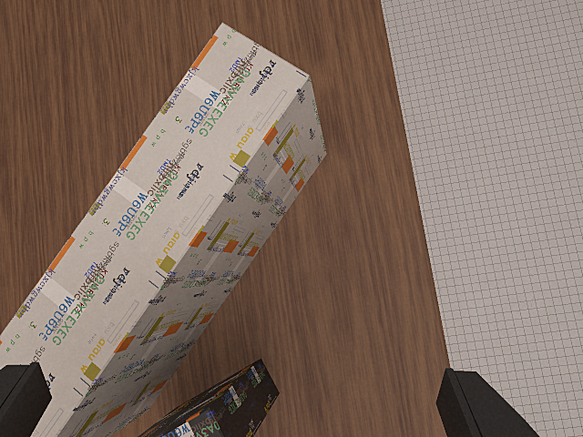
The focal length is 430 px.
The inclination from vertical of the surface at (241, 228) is 0 deg.
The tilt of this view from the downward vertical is 11 deg.
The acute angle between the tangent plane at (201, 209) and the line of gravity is 90 deg.
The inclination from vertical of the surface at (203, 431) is 90 deg.
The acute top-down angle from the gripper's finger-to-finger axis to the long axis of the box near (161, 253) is 56 deg.
